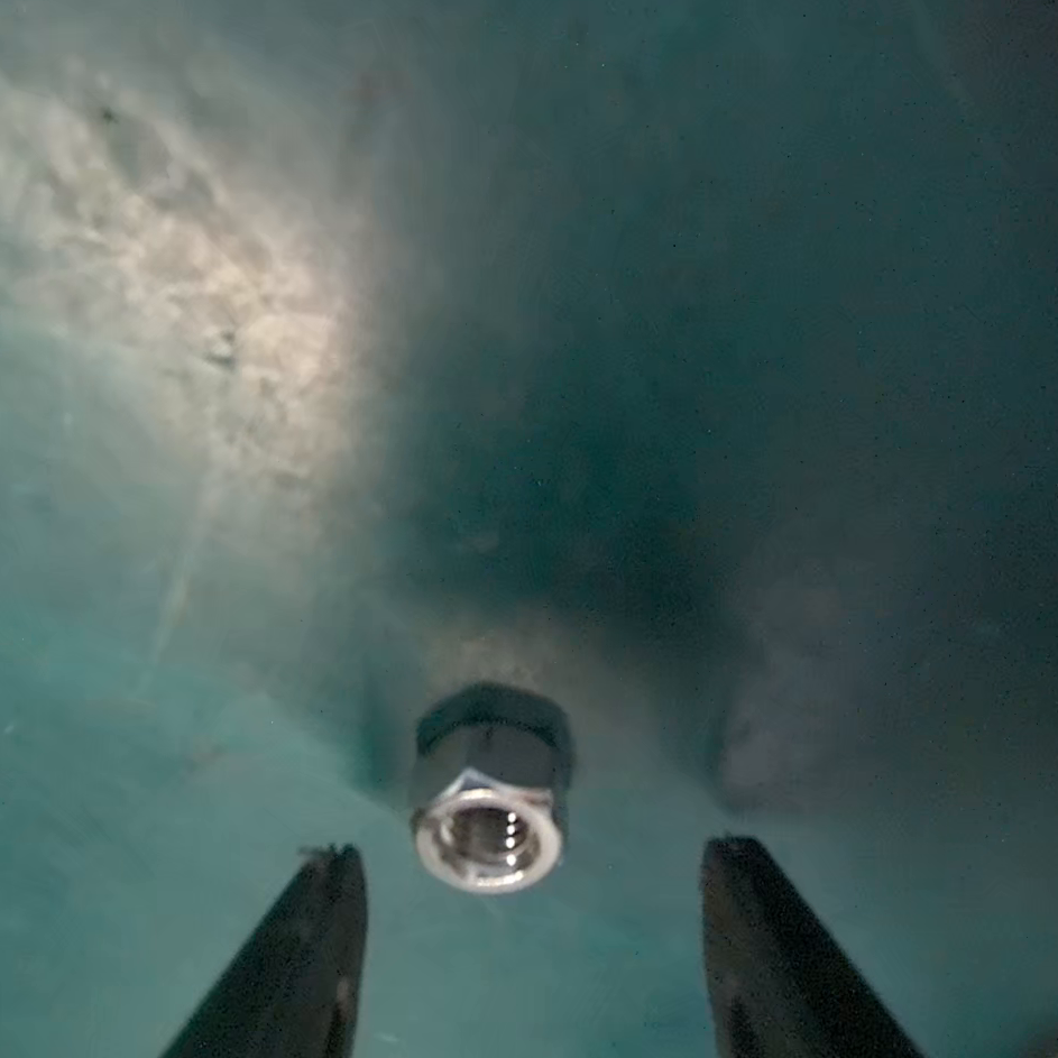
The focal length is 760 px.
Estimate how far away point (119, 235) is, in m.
0.070
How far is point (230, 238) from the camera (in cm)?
7.0
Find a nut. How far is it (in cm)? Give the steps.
Location: (489, 774)
Opposite edges: (480, 892), (500, 686)
Span in the image = √((500 - 480)² + (892 - 686)²) = 207 px
Physical span ≈ 2.6 cm
Depth = focal length × physical span / span in the image = 760 × 2.6 / 207 = 9.5 cm
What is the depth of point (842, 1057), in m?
0.067
